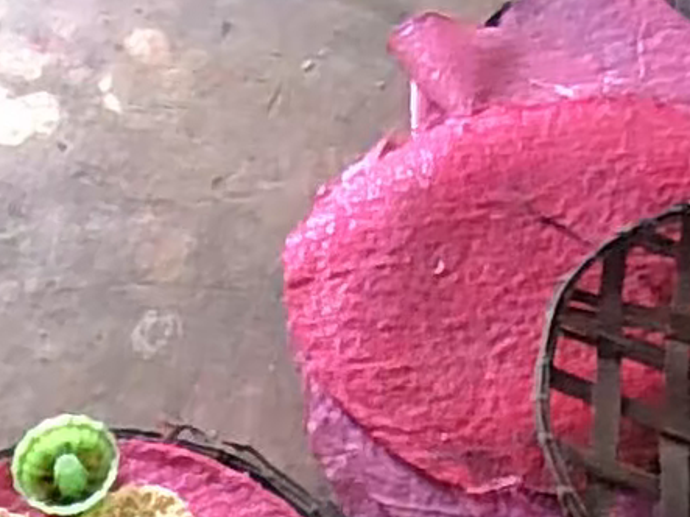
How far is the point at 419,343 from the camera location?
72.1 centimetres

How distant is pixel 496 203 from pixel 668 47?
29.0 centimetres

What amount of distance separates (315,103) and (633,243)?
1.115ft

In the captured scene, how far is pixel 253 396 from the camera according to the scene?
0.739 meters

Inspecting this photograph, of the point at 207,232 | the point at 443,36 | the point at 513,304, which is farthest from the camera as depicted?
the point at 443,36

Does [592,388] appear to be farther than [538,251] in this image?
No

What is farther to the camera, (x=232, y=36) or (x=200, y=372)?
(x=232, y=36)

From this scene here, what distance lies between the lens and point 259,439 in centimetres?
71.9

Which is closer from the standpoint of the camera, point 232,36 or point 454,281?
point 454,281

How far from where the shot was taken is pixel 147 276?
803 millimetres

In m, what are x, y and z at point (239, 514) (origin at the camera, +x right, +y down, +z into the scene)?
(-0.063, 0.153, 0.635)

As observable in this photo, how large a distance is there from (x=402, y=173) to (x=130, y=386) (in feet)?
0.855

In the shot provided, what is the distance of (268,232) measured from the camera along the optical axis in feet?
2.742

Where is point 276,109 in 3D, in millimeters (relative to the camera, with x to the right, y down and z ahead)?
(-61, -133, 943)

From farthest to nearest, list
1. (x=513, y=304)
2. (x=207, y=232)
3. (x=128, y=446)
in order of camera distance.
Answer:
(x=207, y=232) > (x=513, y=304) > (x=128, y=446)

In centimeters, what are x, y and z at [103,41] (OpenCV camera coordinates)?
(-23.2, -20.9, 100.0)

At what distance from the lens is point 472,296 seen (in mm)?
744

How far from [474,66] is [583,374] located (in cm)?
33.9

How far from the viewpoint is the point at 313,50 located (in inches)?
39.17

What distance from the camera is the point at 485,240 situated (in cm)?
77.1

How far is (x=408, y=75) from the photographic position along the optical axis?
0.940 meters

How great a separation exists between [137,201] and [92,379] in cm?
17.4

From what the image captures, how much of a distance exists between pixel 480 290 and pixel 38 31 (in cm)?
52.9
